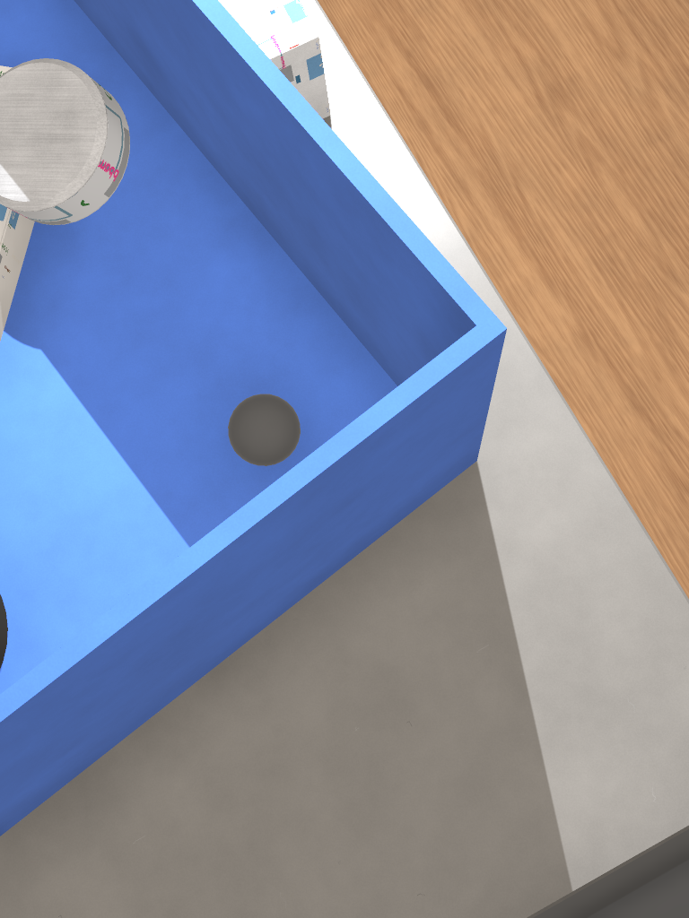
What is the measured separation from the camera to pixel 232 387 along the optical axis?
631mm

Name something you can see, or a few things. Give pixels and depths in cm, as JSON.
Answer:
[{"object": "ball", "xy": [264, 429], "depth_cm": 58.4}]

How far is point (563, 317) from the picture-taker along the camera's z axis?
62.51 inches

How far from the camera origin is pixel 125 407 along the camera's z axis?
0.63m

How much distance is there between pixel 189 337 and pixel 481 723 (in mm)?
274

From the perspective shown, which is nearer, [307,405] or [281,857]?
[281,857]

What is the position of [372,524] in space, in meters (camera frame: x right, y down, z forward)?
(0.014, 0.034, 0.560)

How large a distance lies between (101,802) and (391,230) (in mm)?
354

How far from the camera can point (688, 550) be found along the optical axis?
4.926 ft

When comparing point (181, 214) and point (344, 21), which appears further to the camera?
point (344, 21)

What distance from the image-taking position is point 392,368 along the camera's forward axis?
1.972ft

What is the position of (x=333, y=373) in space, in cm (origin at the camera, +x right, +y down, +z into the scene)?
(-0.6, -4.9, 62.9)

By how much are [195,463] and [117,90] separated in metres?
0.24

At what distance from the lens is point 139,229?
2.157ft

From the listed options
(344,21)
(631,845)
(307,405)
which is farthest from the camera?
(344,21)

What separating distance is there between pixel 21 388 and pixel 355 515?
0.802 ft

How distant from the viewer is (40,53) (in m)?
0.69

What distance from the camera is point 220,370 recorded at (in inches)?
24.97
